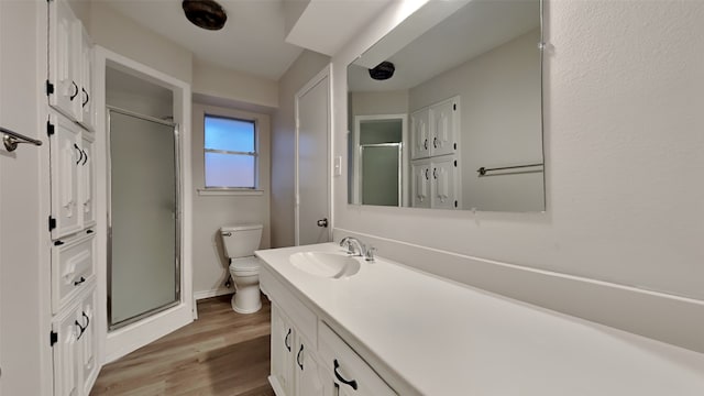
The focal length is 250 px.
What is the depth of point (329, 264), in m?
1.338
